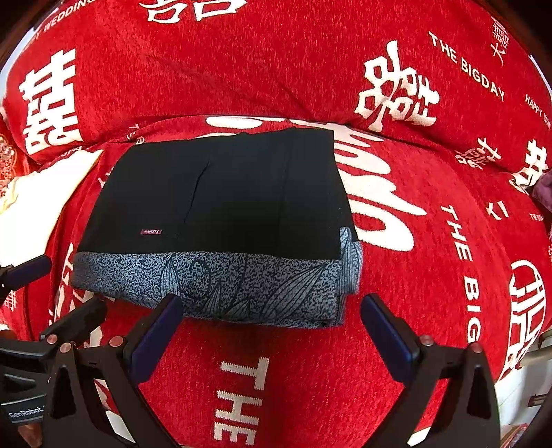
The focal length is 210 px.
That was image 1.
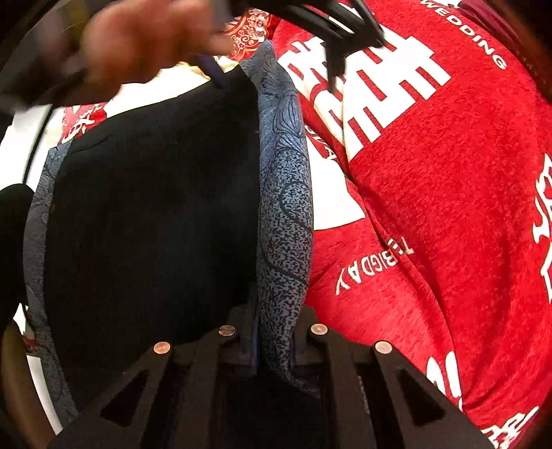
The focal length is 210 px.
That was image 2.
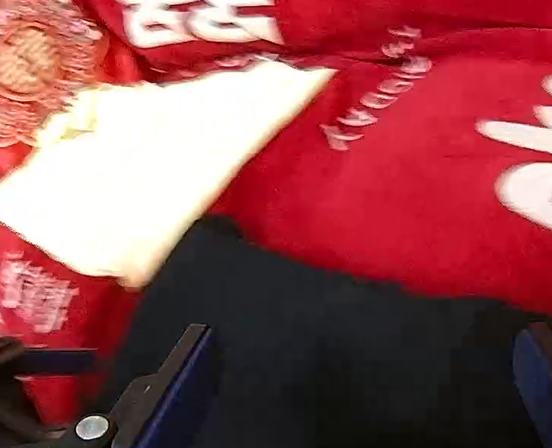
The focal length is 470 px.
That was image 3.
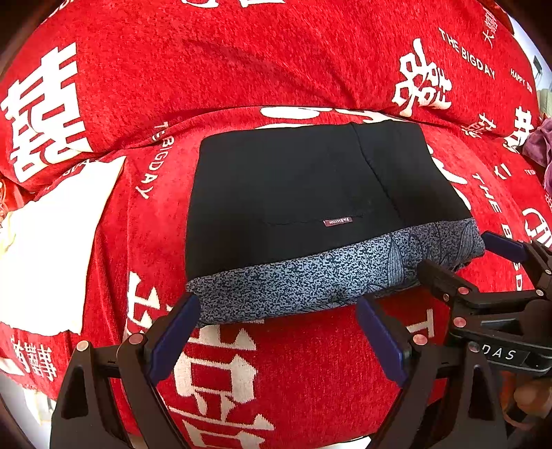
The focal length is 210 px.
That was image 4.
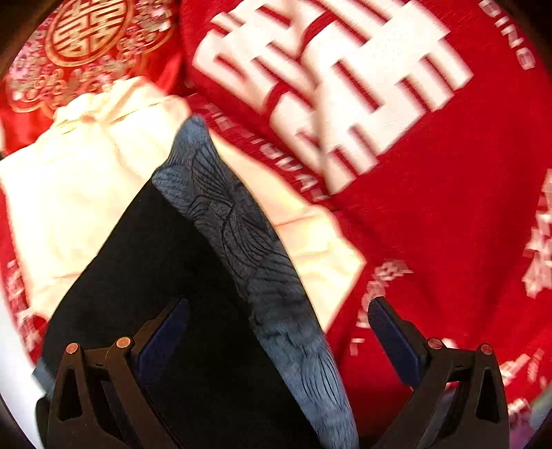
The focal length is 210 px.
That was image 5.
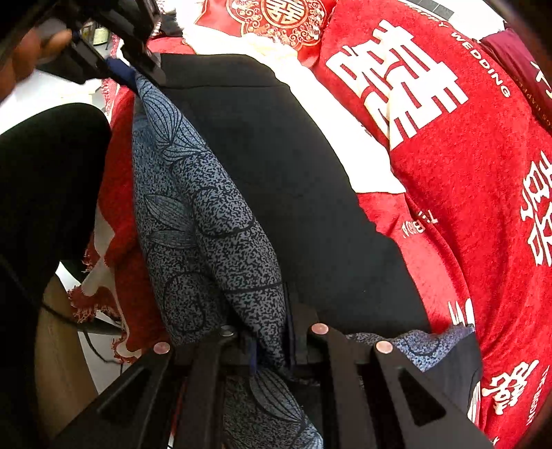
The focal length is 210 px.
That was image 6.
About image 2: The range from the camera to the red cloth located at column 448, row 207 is 23.7 centimetres.
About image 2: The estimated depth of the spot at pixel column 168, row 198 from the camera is 13.8 centimetres.
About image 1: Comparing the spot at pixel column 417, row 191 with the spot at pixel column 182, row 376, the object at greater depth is the spot at pixel column 417, row 191.
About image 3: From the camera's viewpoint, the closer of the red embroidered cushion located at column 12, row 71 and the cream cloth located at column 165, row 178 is the cream cloth.
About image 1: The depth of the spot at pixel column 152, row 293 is 14.3 centimetres.
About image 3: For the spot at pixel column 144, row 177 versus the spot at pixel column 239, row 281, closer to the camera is the spot at pixel column 239, row 281.
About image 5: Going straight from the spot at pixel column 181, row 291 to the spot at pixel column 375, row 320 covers 15.0 centimetres.
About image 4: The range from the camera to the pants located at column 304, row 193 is 15.3 centimetres.
